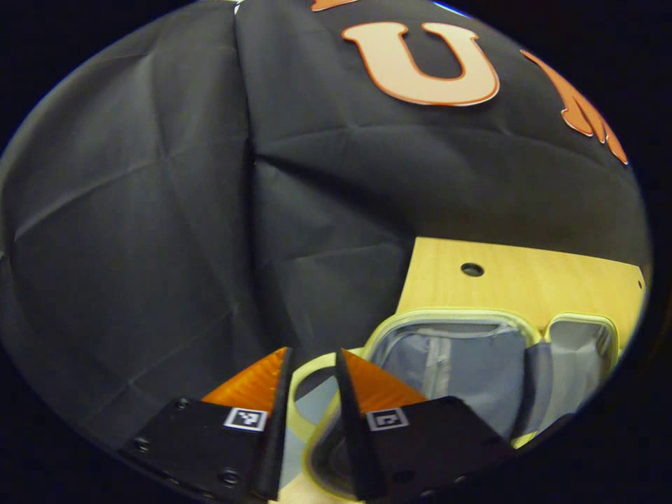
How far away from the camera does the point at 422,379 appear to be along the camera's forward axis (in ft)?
0.635

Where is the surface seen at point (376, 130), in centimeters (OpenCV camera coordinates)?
(9.6, -30.4, 42.5)

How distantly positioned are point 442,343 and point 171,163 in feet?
2.033

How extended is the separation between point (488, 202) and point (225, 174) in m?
0.644

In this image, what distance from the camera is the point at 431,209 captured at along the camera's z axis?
0.512 meters

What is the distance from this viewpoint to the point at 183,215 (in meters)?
0.416

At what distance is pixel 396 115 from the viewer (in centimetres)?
38.8

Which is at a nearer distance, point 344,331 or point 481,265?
point 481,265

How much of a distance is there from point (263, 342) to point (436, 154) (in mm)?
779

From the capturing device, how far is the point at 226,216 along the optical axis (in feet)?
1.657

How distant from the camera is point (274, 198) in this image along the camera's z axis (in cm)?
55.4

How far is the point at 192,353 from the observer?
45.3 centimetres

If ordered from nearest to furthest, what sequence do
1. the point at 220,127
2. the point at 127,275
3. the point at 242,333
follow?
1. the point at 127,275
2. the point at 220,127
3. the point at 242,333

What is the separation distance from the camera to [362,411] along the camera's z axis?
0.067m

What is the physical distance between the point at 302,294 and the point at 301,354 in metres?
0.289

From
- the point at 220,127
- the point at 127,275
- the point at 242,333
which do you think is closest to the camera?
the point at 127,275

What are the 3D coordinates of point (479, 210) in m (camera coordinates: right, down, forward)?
(0.350, -0.114, 0.453)

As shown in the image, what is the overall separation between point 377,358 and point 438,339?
0.079 meters

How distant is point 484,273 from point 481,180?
232 mm

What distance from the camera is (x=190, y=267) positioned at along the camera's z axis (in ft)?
1.469

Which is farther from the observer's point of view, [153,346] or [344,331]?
[344,331]

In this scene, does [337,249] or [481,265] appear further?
[337,249]

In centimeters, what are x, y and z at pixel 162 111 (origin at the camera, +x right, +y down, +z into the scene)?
(-38.4, -37.7, 29.4)
